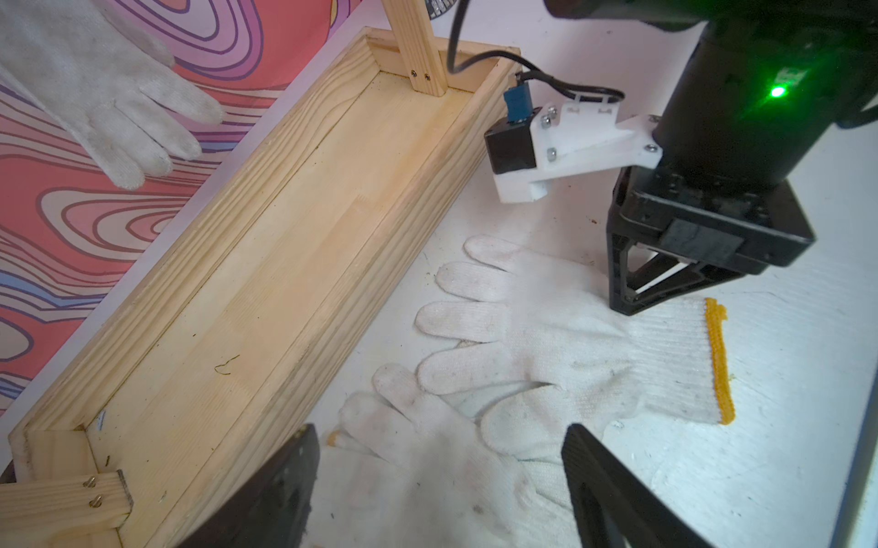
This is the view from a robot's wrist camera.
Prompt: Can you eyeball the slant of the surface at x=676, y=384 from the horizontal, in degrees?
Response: 1 degree

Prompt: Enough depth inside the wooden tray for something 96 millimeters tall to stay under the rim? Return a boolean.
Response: false

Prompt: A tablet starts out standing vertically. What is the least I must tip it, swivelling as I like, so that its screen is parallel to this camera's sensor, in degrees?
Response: 60 degrees

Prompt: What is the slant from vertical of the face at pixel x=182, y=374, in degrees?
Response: 89 degrees

